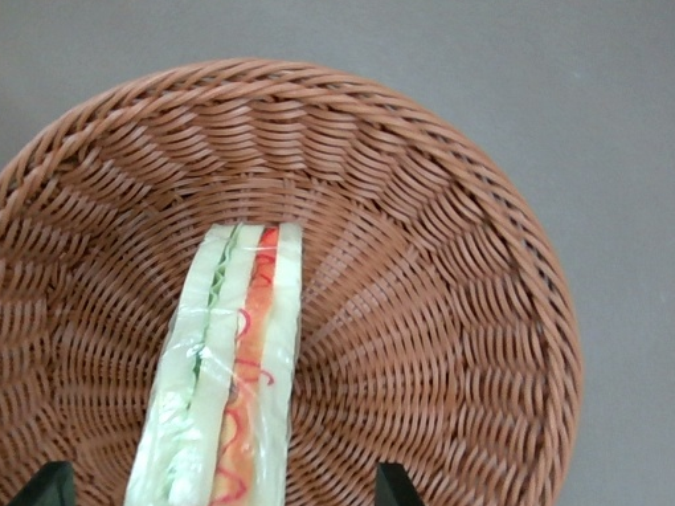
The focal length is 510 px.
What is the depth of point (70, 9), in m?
0.256
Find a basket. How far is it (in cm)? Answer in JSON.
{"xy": [436, 313], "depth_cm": 26.1}
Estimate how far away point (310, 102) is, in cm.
21.0
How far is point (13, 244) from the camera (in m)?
0.234
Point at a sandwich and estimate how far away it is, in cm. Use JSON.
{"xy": [230, 379], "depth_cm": 18.9}
